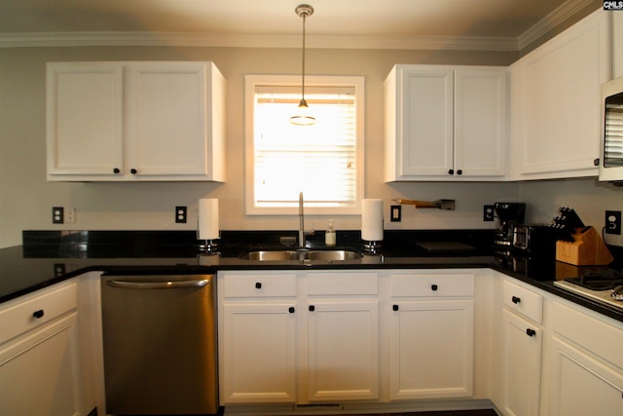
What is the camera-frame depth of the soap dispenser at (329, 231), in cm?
203.1
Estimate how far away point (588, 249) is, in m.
1.465
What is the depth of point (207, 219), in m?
1.853
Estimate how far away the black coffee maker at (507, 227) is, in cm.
195.5
